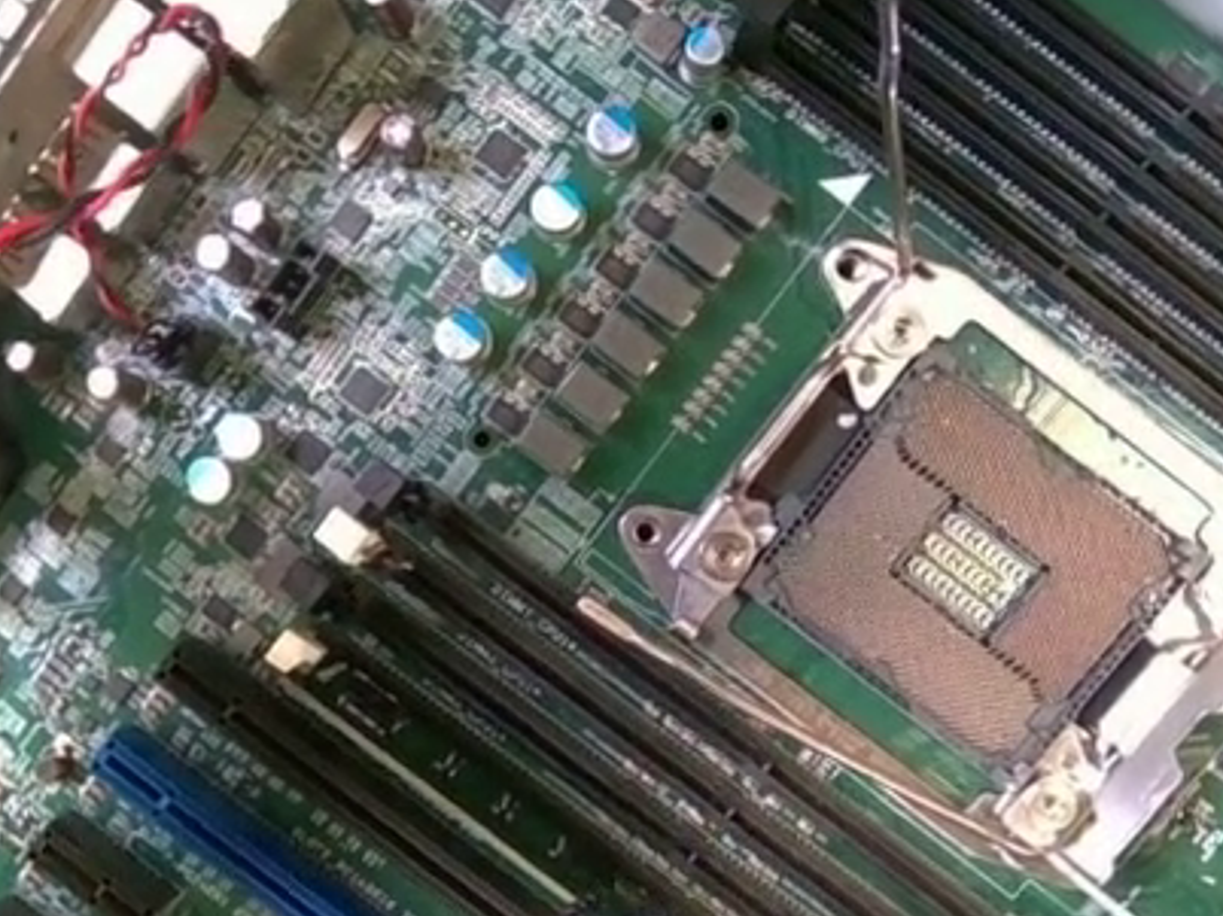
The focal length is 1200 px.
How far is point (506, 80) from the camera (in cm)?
20.3
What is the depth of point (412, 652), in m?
0.207
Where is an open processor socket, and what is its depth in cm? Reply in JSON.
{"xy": [975, 567], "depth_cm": 20.3}
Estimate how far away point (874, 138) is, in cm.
19.4
